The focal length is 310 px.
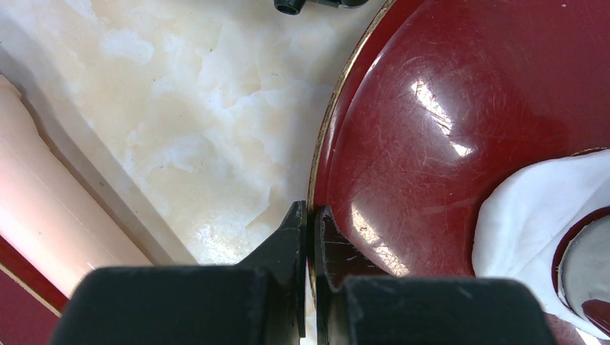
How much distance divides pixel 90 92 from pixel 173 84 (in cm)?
4.2

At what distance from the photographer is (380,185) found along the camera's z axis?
0.510 ft

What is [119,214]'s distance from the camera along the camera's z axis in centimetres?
16.3

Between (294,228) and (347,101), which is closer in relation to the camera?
(294,228)

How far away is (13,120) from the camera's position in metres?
0.132

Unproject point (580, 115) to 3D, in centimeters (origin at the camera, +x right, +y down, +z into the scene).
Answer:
(13.4, -2.8, 15.2)

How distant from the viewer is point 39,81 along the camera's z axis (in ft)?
0.500

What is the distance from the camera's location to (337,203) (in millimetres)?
156

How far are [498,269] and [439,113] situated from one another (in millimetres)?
82

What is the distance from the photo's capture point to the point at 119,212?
0.163m

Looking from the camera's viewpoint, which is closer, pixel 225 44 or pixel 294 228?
pixel 294 228

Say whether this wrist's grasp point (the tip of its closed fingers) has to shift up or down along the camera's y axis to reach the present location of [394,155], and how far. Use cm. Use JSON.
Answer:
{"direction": "up", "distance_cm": 2.8}

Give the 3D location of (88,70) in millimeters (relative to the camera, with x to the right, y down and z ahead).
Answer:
(-110, -50, 152)

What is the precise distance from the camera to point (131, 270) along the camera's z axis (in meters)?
0.034

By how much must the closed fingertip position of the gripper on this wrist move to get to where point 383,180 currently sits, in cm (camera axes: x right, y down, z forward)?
(3.6, -1.6, 0.6)

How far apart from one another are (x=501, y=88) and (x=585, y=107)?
0.143 feet

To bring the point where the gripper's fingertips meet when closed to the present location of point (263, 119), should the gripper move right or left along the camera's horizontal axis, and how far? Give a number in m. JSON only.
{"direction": "left", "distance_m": 0.023}

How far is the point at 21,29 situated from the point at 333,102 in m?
0.155

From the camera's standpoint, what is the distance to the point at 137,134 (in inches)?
6.16

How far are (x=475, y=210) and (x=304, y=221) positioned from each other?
0.313 ft

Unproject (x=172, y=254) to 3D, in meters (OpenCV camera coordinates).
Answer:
(-0.074, 0.044, 0.166)

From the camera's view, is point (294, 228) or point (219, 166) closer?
point (294, 228)

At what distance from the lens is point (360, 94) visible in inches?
5.87

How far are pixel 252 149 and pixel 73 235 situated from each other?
0.086m

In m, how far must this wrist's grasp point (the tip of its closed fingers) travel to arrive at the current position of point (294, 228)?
0.042
